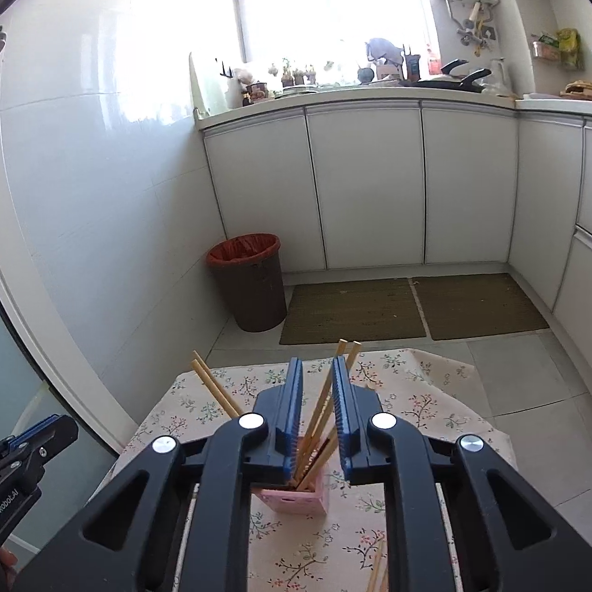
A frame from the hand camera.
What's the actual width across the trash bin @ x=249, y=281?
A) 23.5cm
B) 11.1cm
A
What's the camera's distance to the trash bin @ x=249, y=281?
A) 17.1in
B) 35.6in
B
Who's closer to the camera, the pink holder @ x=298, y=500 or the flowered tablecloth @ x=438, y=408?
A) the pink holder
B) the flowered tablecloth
A
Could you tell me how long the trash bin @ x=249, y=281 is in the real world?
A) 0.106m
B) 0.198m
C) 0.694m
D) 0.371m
D
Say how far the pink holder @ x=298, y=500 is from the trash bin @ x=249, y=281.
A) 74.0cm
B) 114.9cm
A
